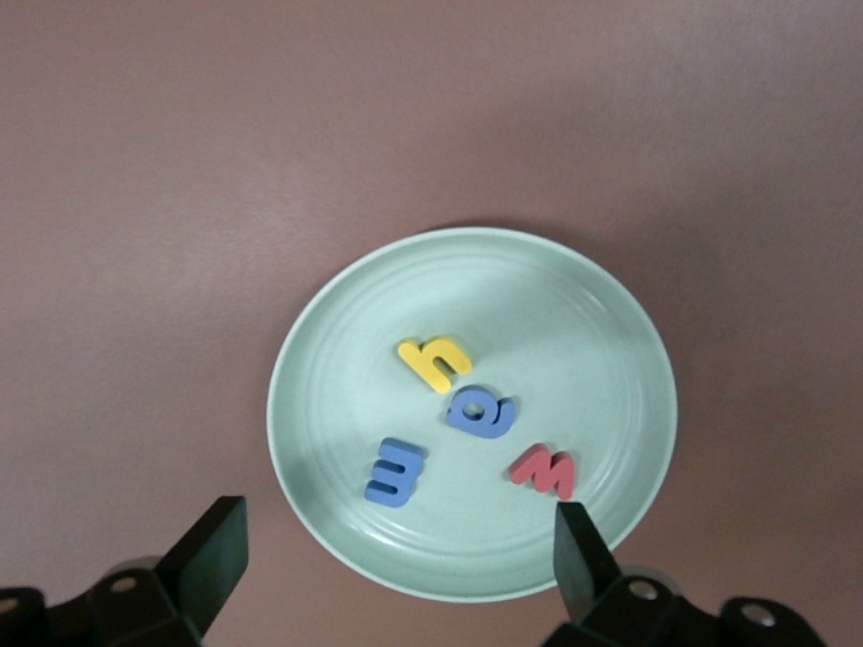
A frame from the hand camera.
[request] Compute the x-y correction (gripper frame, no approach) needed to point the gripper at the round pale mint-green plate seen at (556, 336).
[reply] The gripper should go 0.071 metres right and 0.050 metres up.
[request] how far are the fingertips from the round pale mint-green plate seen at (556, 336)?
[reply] It measures 0.135 metres.
